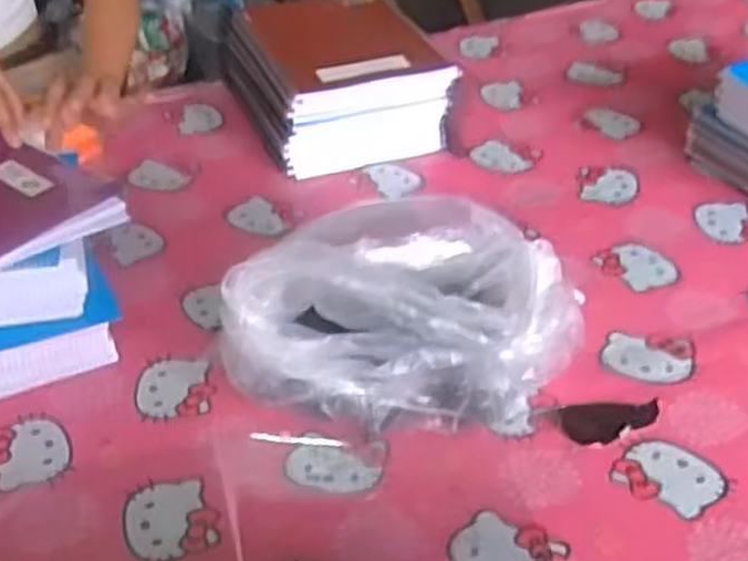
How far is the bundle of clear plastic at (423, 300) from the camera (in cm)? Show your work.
Edge pixels: (220, 316), (582, 312)
Real span ~ 32.4 cm
Apparent span = sqrt((582 - 220)**2 + (316 - 312)**2) = 362 px
Focal length ~ 880 px
Depth = focal length * real span / apparent span = 880 * 32.4 / 362 = 78.8 cm
